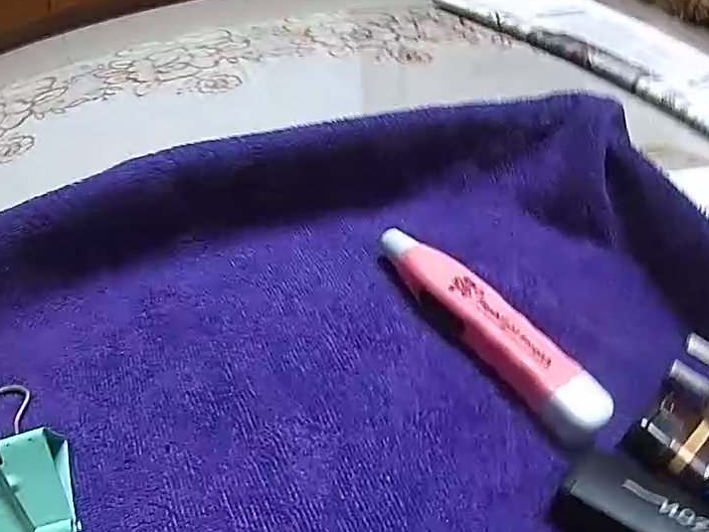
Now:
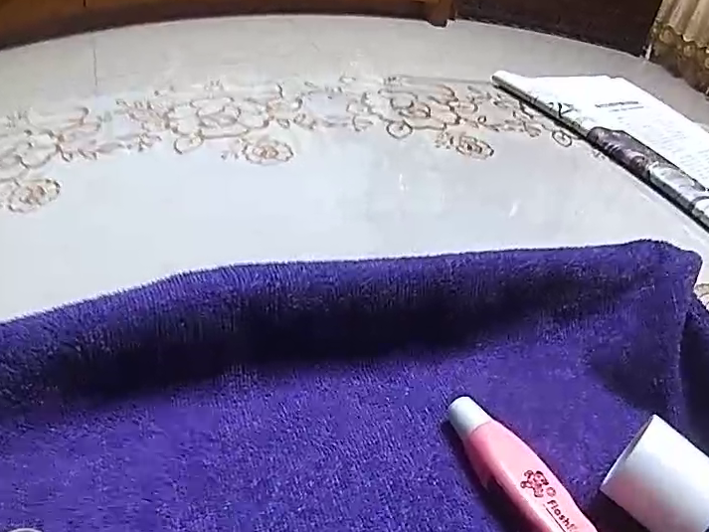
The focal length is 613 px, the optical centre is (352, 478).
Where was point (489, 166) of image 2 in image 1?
[429, 70]
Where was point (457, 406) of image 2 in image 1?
[387, 237]
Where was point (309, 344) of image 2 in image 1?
[249, 206]
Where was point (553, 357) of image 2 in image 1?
[483, 199]
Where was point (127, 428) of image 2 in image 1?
[95, 295]
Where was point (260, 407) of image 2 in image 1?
[210, 264]
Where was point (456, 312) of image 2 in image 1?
[381, 165]
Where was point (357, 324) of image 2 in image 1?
[289, 183]
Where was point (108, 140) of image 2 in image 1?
[75, 97]
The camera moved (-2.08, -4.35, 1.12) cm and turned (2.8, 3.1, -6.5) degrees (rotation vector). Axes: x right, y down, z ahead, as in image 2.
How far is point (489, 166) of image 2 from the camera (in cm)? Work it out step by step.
Same point in image 1: (429, 70)
Lens distortion: too large to triangulate
Depth ≈ 27.9 cm
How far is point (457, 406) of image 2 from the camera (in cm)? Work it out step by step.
Same point in image 1: (387, 237)
Lens distortion: too large to triangulate
Depth ≈ 17.0 cm
